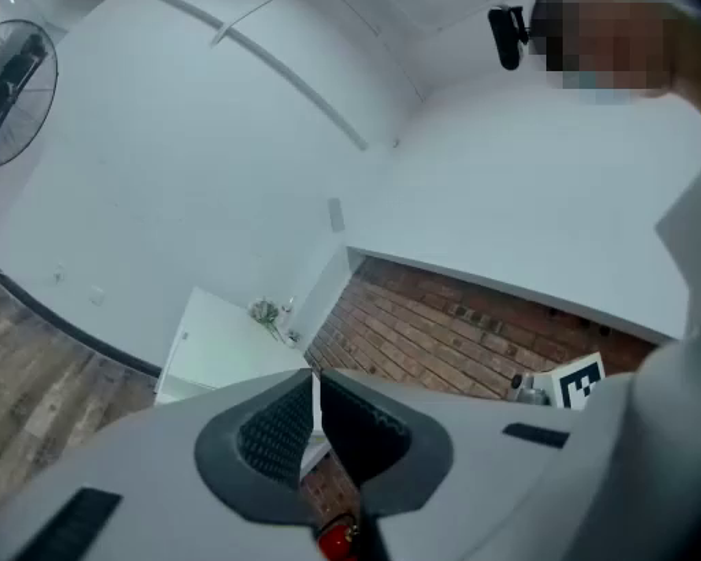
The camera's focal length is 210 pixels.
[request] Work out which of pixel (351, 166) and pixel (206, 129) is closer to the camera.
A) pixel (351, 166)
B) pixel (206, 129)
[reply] B)
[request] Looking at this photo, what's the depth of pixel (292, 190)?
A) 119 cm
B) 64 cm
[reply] A)
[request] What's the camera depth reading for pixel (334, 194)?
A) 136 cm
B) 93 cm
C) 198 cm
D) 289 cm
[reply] A)
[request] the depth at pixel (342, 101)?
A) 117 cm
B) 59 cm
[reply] A)
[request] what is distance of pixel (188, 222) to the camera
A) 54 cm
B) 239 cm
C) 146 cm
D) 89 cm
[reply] D)
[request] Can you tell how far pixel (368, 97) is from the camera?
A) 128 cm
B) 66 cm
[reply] A)
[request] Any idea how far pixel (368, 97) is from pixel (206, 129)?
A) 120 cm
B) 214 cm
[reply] A)
